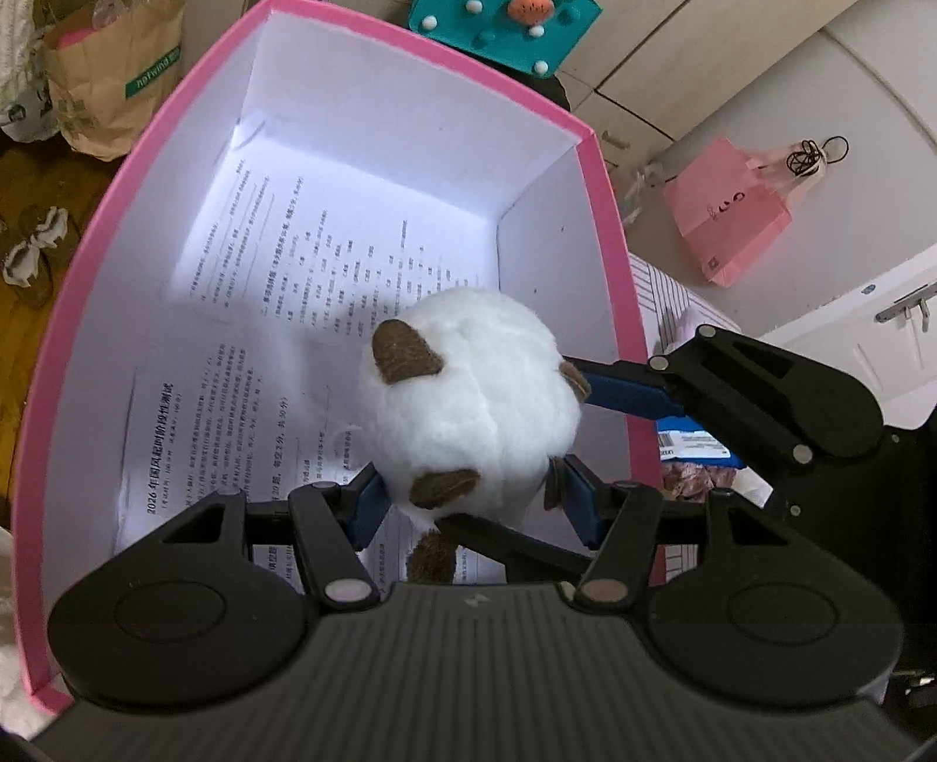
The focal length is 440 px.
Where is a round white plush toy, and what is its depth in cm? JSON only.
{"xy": [469, 405], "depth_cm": 11.4}
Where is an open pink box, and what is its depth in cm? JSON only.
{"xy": [604, 247], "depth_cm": 20.4}
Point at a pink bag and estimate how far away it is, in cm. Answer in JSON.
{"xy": [732, 217], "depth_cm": 82.5}
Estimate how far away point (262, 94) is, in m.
0.193
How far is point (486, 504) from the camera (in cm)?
12.0
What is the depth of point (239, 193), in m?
0.208
